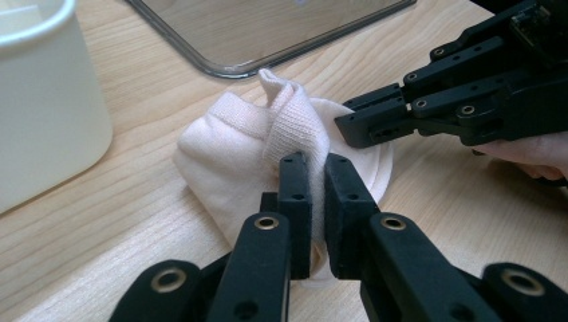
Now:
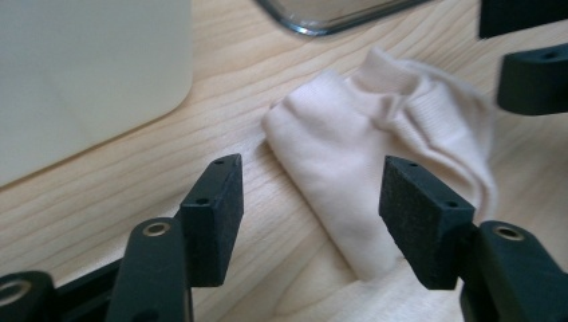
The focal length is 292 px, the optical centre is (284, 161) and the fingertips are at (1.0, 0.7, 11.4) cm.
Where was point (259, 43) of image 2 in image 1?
[182, 91]
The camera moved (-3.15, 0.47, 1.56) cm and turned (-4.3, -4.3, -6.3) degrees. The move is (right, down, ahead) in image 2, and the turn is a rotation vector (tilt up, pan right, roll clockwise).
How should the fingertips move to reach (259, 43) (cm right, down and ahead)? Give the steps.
Match in image 1: (182, 91)
Lens distortion: small
With the camera's turn undone = (182, 91) rotated by (4.3, 4.3, 6.3) degrees = (213, 60)
Disparity in x = 213 - 259 = -46 px
Pixels from centre = 213 - 284 = -71 px
Depth = (focal length · move right - pixels from centre · move ahead) / disparity = (292 · (-3.15) - (-71) · 1.56) / (-46) = (-919.8 - (-110.76)) / (-46) = -809.04 / (-46) = 17.6 cm
Right of the camera = (x - centre x) · depth / focal length = (259 - 284) · 17.6 / 292 = -1.5 cm
Down from the camera = (y - centre y) · depth / focal length = (43 - 161) · 17.6 / 292 = -7.1 cm
From the fingertips = (right, down, depth) - fingertips = (-1.5, -7.1, 17.6) - (1.0, 0.7, 11.4) = (-2.5, -7.8, 6.2) cm
Between the fingers? no
